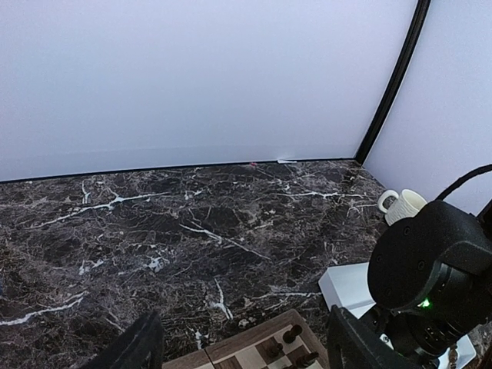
Prompt: Across and up/down, how far is the dark pawn located at [289, 336] from where the TCP is pointing, in centimetres? Answer in JSON. Count left and up as positive.
Response: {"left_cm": -6.1, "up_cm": -21.0}

Prompt: How far forward until the jaws are level with the board located at [243, 351], in centimetres? Answer in JSON.
Response: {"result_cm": 11.1}

Prompt: How far ahead of the fingertips is the dark pawn located at [289, 336], measured along the gripper's pointing direction, in centimetres? Answer in JSON.
Response: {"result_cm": 13.1}

